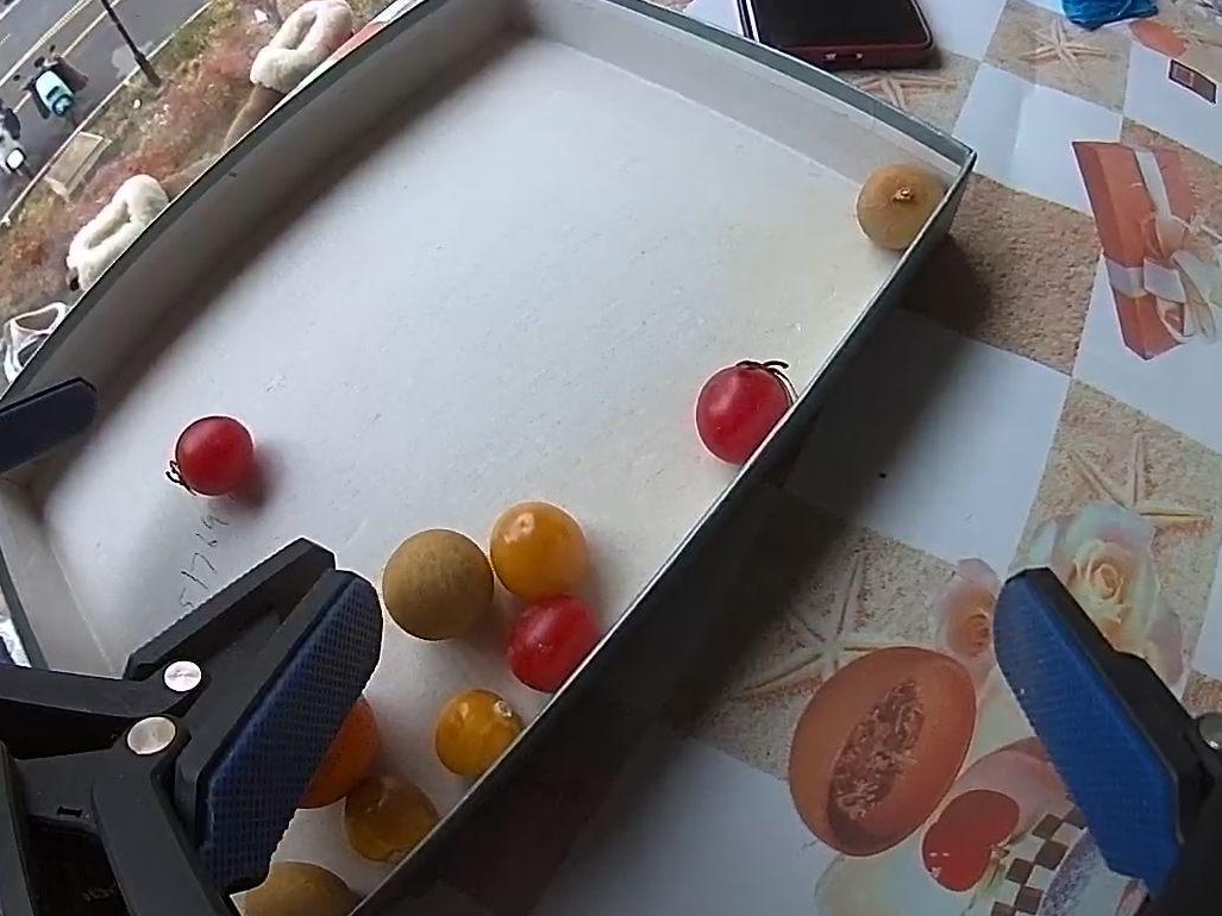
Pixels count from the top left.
Q1. A tight bounding box around the brown fruit at pixel (897, 198) must grow to also include the red tomato at pixel (555, 633). Which side edge has to be pushed outward, the left or right one?
A1. left

Q2. A graduated filter darkens the photo progressively toward its top edge. Which of the brown fruit at pixel (897, 198) or the red tomato at pixel (555, 633) gets darkened more?
A2. the brown fruit

Q3. With y measured upward from the image's bottom edge, is the y of the red tomato at pixel (555, 633) less than the y of the brown fruit at pixel (897, 198)?
A3. yes

Q4. Loading items starting from the right side of the image, is the red tomato at pixel (555, 633) loaded before or after the brown fruit at pixel (897, 198)?
A4. after

